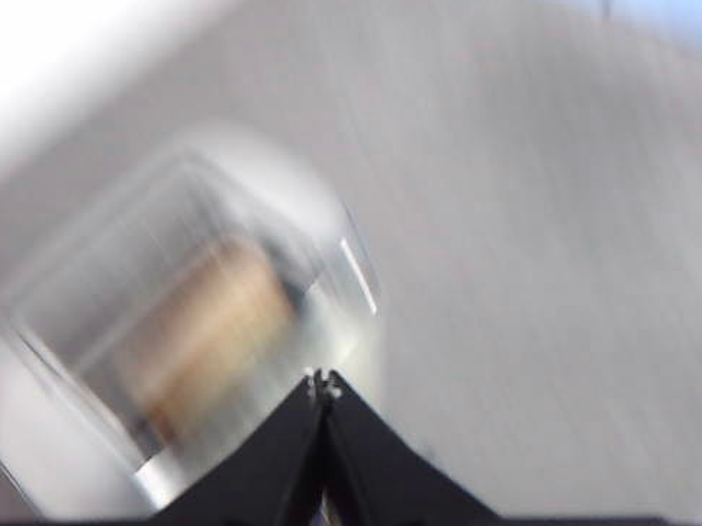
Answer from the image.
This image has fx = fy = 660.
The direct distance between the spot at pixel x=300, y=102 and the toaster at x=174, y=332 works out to 42.7 centimetres.
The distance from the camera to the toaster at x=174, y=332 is 39.0 centimetres.
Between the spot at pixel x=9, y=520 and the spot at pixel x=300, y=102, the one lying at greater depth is the spot at pixel x=300, y=102.
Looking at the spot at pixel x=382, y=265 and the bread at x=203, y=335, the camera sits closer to the bread at x=203, y=335.
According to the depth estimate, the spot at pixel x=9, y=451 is 35.5 centimetres from the camera.
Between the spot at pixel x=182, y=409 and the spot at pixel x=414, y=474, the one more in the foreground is the spot at pixel x=414, y=474.
